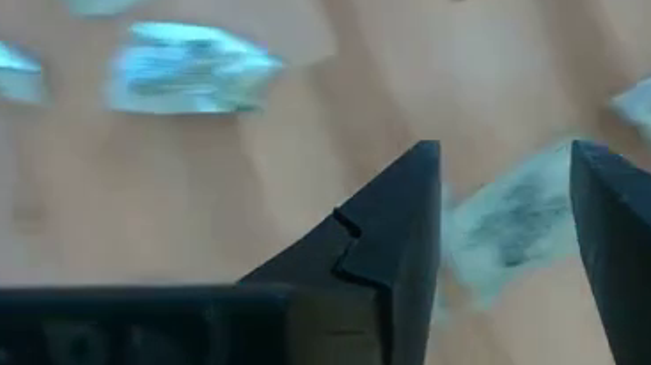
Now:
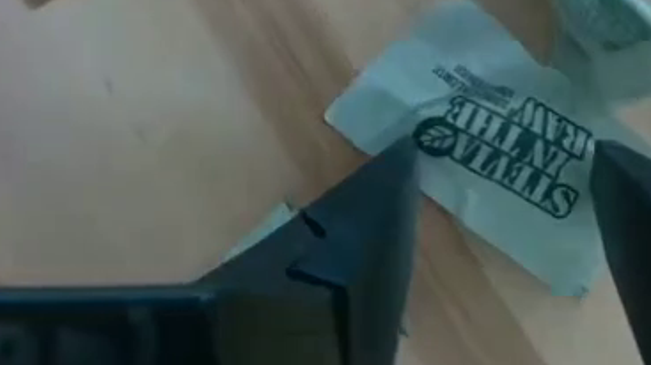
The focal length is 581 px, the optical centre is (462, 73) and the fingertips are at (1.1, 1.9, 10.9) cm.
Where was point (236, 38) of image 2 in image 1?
[562, 46]
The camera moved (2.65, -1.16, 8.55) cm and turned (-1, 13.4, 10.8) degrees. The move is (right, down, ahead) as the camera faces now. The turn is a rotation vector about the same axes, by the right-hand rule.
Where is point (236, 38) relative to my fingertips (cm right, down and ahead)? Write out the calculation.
Match in image 1: (562, 46)
Lens distortion: small
Corrected for the turn = (562, 46) rotated by (1, -13.4, -10.8) degrees = (418, 31)
Disparity in x = 418 - 236 = 182 px
Pixels from centre = 418 - 462 = -44 px
Depth = (focal length · move right - pixels from centre · move ahead) / disparity = (581 · 2.65 - (-44) · 8.55) / 182 = (1539.65 - (-376.2)) / 182 = 1915.85 / 182 = 10.5 cm
Right of the camera = (x - centre x) · depth / focal length = (236 - 462) · 10.5 / 581 = -4.1 cm
Down from the camera = (y - centre y) · depth / focal length = (38 - 73) · 10.5 / 581 = -0.6 cm
Offset = (right, down, depth) - fingertips = (-4.1, -0.6, 10.5) - (1.1, 1.9, 10.9) = (-5.2, -2.5, -0.4) cm
Between the fingers? no
